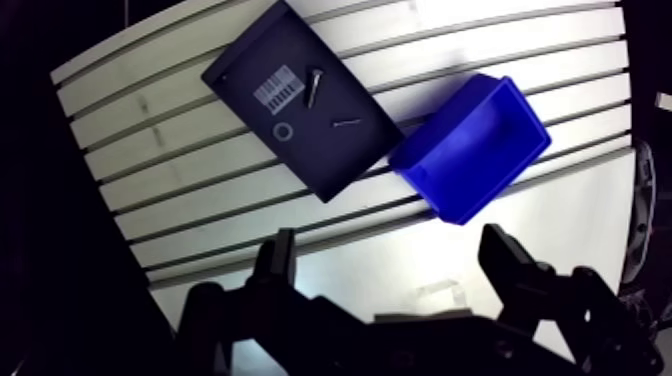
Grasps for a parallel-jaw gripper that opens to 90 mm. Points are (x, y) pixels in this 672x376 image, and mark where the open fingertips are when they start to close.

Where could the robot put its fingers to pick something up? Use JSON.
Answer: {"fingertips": [[296, 79], [332, 85]]}

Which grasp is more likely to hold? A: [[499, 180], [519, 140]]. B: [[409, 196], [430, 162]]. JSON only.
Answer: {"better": "B", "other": "finger_hits_object"}

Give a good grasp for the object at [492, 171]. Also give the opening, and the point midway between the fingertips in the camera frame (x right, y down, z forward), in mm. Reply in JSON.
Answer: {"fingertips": [[463, 80], [485, 108]], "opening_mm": 43, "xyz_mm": [170, -108, 393]}

